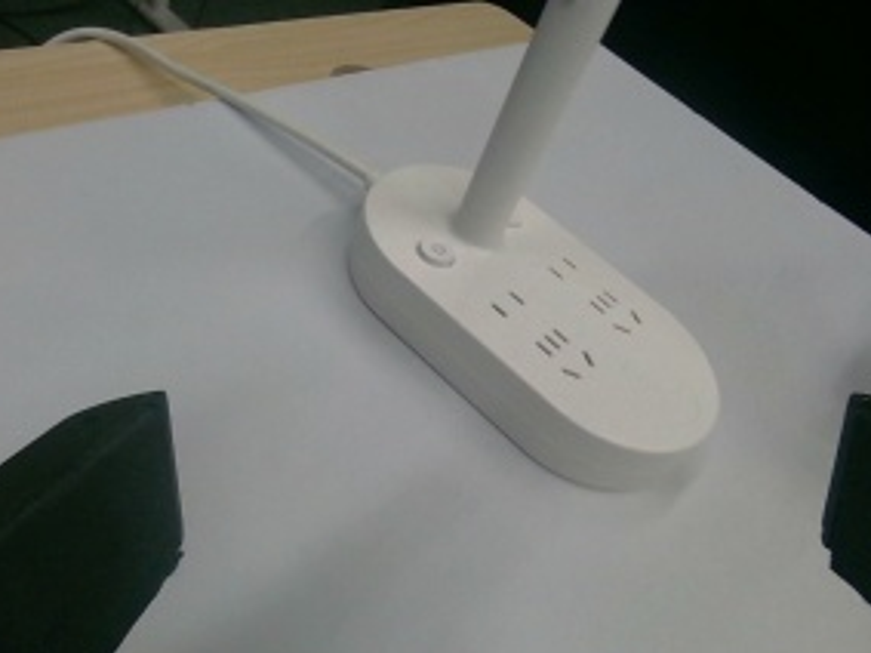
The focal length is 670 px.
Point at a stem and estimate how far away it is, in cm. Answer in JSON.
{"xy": [524, 124], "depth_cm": 24.7}
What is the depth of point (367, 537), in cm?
22.2
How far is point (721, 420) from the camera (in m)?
0.319
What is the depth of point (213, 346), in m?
0.251
